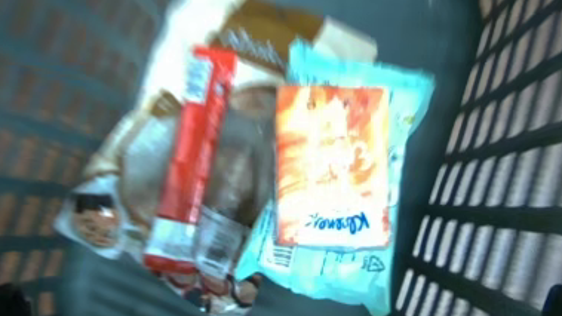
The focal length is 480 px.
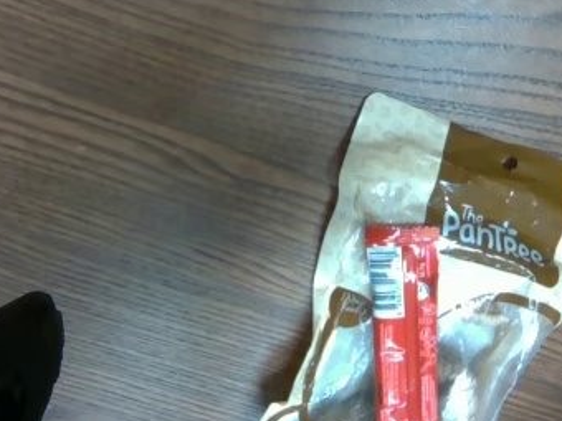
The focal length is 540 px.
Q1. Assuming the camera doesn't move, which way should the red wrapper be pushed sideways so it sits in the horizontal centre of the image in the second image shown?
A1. left

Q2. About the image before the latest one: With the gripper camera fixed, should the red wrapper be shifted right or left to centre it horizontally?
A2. right

